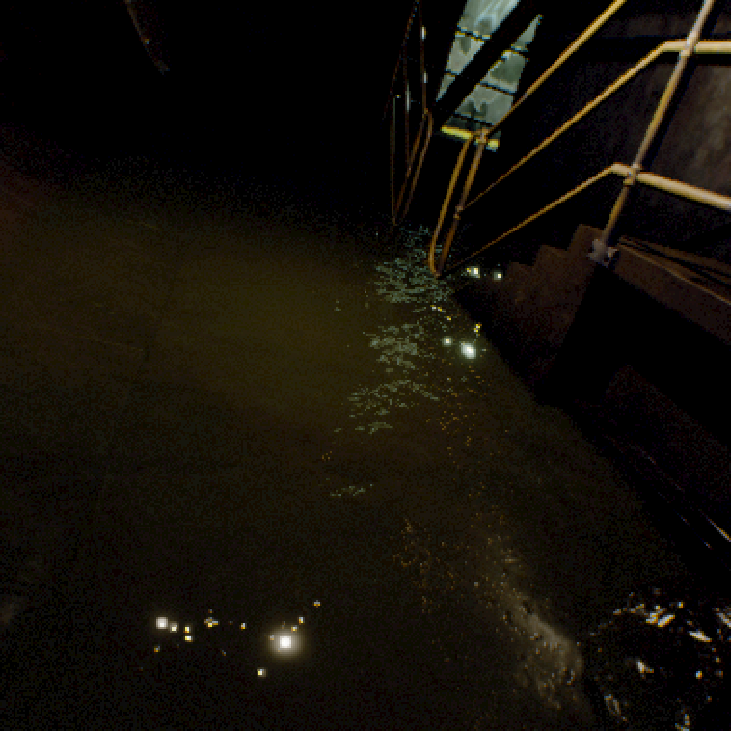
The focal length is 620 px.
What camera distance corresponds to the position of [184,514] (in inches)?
73.1

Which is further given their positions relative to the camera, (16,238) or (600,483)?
(16,238)

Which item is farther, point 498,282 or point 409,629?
point 498,282

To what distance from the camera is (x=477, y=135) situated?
13.3 ft

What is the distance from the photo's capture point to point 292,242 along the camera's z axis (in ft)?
16.5

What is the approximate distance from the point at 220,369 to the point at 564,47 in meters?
5.20

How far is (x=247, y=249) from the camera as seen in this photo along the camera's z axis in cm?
450

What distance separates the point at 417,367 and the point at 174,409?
4.81 feet

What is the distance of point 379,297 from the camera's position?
14.2ft

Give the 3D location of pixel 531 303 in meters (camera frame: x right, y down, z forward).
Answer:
(0.81, -0.30, 3.04)

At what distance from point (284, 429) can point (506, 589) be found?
1013 mm

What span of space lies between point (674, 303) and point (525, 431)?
878mm

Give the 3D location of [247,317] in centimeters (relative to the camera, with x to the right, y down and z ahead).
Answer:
(-65, -26, 336)

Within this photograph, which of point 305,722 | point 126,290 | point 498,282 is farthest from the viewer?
point 498,282

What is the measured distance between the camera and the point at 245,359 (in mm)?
2897

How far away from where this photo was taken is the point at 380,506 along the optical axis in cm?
217

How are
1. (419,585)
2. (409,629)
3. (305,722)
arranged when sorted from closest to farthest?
1. (305,722)
2. (409,629)
3. (419,585)

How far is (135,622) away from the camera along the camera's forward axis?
4.85ft

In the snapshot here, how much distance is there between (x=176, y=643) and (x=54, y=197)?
3.01m

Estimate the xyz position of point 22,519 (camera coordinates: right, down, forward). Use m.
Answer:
(-0.84, 0.38, 1.49)

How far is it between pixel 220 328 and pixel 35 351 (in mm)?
1067

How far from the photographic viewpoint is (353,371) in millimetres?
3117

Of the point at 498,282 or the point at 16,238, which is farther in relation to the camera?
the point at 498,282
